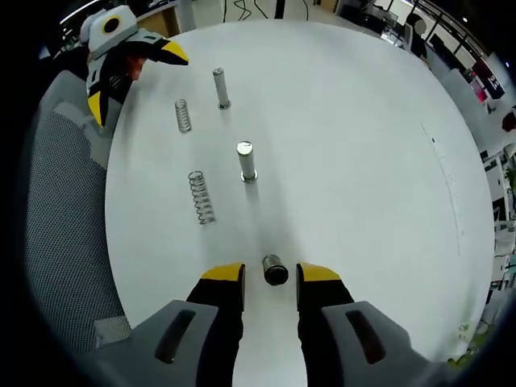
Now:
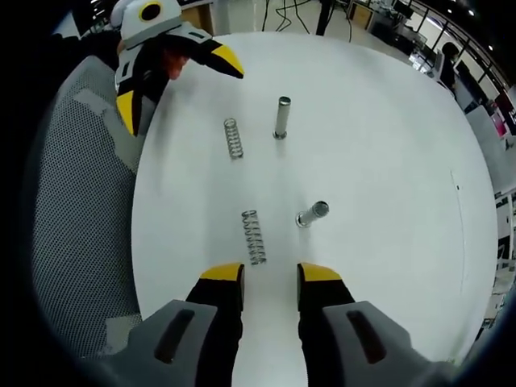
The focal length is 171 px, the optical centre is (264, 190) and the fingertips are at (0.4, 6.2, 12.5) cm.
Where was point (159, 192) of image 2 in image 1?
[126, 180]
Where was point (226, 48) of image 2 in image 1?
[173, 43]
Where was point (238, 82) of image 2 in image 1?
[191, 70]
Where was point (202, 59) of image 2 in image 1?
[156, 56]
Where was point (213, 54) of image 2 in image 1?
[163, 50]
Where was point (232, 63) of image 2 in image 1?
[178, 54]
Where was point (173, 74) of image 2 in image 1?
[135, 75]
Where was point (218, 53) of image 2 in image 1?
[166, 48]
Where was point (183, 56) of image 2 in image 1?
[141, 57]
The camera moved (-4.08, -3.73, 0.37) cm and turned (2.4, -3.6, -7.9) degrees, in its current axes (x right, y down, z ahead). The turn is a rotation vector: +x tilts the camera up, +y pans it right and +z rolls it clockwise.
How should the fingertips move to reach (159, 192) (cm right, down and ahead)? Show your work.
Match in image 1: (126, 180)
Lens distortion: too large to triangulate
Depth by eye ≈ 17.8 cm
Right of the camera ≈ -12.7 cm
Down from the camera ≈ 0.2 cm
Offset = (right, down, depth) - fingertips = (-12.7, 0.2, 17.8) - (0.4, 6.2, 12.5) = (-13.1, -6.0, 5.3) cm
Would closing now pinch that exact spot? no
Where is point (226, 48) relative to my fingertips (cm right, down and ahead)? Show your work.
Match in image 1: (173, 43)
Lens distortion: too large to triangulate
Depth by eye ≈ 13.7 cm
Right of the camera ≈ -4.3 cm
Down from the camera ≈ -15.7 cm
Offset = (right, down, depth) - fingertips = (-4.3, -15.7, 13.7) - (0.4, 6.2, 12.5) = (-4.7, -21.9, 1.2) cm
Would closing now pinch that exact spot? no
